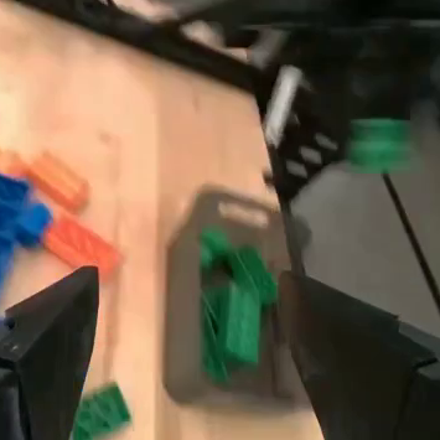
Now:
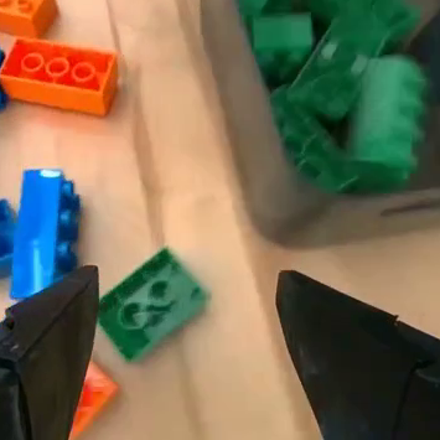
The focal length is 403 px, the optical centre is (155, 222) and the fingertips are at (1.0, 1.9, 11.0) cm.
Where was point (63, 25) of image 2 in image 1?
[89, 212]
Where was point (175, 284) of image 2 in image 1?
[113, 409]
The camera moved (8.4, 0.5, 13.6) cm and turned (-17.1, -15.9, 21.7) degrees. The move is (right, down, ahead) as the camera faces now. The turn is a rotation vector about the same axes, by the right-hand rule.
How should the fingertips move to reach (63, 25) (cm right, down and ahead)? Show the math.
In image 1: (89, 212)
Lens distortion: small
Corrected for the turn = (89, 212) rotated by (17.1, 15.9, -21.7) degrees = (177, 95)
Parallax in x = 177 - 63 = 114 px
Pixels from centre = 177 - 155 = 22 px
Depth = (focal length × move right - pixels from centre × move ahead) / parallax = (403 × 8.4 - 22 × 13.6) / 114 = (3385.2 - 299.2) / 114 = 3086 / 114 = 27.1 cm
Right of the camera = (x - centre x) × depth / focal length = (63 - 155) × 27.1 / 403 = -6.2 cm
Down from the camera = (y - centre y) × depth / focal length = (25 - 222) × 27.1 / 403 = -13.2 cm
From the fingertips = (right, down, depth) - fingertips = (-6.2, -13.2, 27.1) - (1.0, 1.9, 11.0) = (-7.2, -15.1, 16.1) cm
Between the fingers? no
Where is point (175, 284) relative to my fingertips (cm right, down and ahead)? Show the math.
In image 1: (113, 409)
Lens distortion: small
Corrected for the turn = (113, 409) rotated by (17.1, 15.9, -21.7) degrees = (269, 264)
Parallax in x = 269 - 175 = 94 px
Pixels from centre = 269 - 155 = 114 px
Depth = (focal length × move right - pixels from centre × move ahead) / parallax = (403 × 8.4 - 114 × 13.6) / 94 = (3385.2 - 1550.4) / 94 = 1834.8 / 94 = 19.5 cm
Right of the camera = (x - centre x) × depth / focal length = (175 - 155) × 19.5 / 403 = 1.0 cm
Down from the camera = (y - centre y) × depth / focal length = (284 - 222) × 19.5 / 403 = 3.0 cm
From the fingertips = (right, down, depth) - fingertips = (1.0, 3.0, 19.5) - (1.0, 1.9, 11.0) = (0.0, 1.1, 8.5) cm
Between the fingers? no
